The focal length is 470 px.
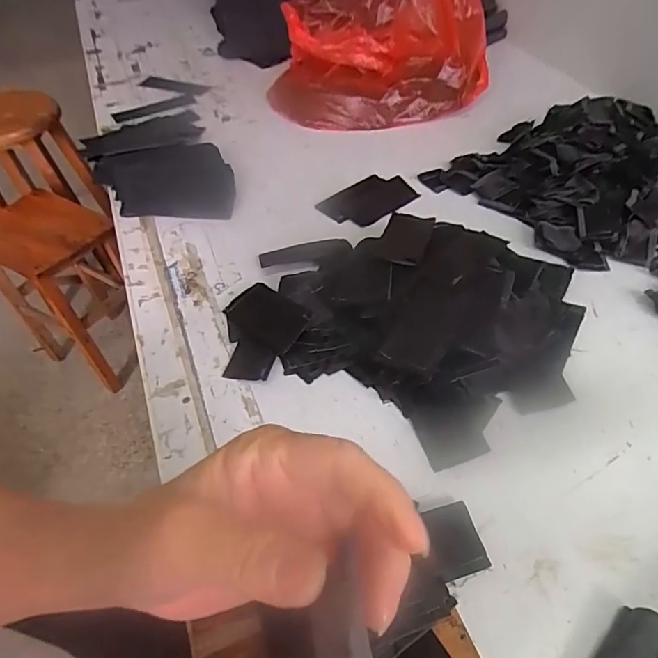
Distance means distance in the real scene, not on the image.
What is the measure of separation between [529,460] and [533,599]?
0.116m

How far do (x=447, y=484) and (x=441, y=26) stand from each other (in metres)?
0.804

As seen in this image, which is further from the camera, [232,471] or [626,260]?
[626,260]

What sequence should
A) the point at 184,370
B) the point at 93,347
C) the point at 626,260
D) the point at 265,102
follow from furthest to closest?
the point at 93,347, the point at 265,102, the point at 626,260, the point at 184,370

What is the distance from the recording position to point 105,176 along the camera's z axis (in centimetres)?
79.1

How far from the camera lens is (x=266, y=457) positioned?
165 mm

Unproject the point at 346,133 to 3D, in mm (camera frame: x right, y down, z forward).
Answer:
(34, -334, 850)

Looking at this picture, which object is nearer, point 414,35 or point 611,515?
point 611,515

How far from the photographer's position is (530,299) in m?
0.502

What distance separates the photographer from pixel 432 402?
43.8 centimetres

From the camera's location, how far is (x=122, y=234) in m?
0.683

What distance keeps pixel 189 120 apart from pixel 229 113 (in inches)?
3.08

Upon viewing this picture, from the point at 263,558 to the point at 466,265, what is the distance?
1.317 feet

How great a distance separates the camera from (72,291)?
177.2 centimetres

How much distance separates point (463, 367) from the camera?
0.448 m

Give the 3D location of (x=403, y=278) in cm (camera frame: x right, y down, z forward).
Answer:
(7.7, -4.9, 47.7)

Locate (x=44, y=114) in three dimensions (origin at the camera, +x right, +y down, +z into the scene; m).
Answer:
(-0.751, -0.562, 1.389)

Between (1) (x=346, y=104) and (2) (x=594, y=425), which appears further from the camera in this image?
(1) (x=346, y=104)

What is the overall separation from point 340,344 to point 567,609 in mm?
303

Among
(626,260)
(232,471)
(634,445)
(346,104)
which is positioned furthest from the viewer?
(346,104)

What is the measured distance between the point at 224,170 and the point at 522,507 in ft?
2.107

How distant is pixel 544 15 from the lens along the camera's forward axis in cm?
135.9

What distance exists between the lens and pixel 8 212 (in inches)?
53.86
